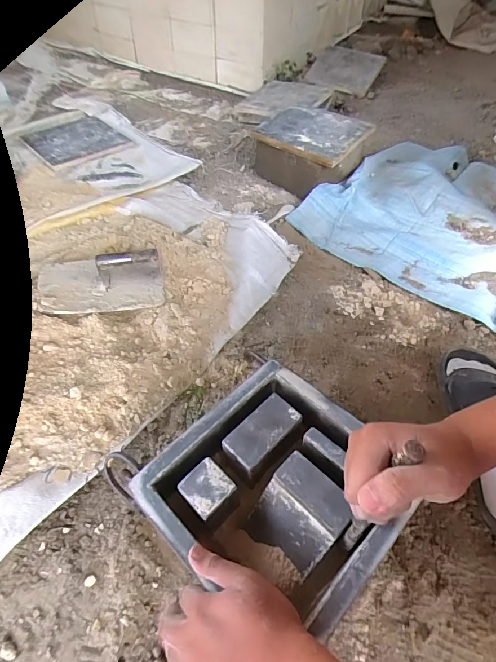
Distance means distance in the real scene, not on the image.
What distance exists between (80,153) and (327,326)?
0.838m

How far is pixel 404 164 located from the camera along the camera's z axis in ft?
3.540

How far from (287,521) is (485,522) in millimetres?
288

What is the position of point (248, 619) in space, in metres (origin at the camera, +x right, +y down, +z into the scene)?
(0.000, 0.237, 0.315)

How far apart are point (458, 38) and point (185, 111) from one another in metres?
1.699

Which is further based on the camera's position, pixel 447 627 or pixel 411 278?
pixel 411 278

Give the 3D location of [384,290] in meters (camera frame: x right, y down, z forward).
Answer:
(0.278, -0.084, 0.783)

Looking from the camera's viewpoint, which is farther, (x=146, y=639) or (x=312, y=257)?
(x=312, y=257)

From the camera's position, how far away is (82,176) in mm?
988

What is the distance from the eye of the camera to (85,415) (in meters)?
0.578

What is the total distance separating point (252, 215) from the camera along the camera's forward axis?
823 mm

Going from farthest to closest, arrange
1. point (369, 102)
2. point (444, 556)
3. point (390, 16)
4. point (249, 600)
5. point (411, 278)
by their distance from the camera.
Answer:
point (390, 16), point (369, 102), point (411, 278), point (444, 556), point (249, 600)

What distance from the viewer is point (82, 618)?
1.466ft

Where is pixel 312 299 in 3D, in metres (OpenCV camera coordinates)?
(0.131, -0.063, 0.777)

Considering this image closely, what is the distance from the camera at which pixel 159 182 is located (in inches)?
38.73

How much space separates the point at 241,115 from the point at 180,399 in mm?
1031

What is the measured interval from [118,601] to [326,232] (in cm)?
78.7

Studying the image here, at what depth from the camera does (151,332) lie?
675 mm

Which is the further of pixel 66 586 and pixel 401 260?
pixel 401 260

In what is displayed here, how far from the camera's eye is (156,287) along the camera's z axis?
70.8cm

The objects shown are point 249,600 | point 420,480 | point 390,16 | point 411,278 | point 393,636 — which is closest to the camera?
point 420,480

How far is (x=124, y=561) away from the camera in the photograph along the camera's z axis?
474 millimetres

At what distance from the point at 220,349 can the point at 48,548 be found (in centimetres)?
37.1
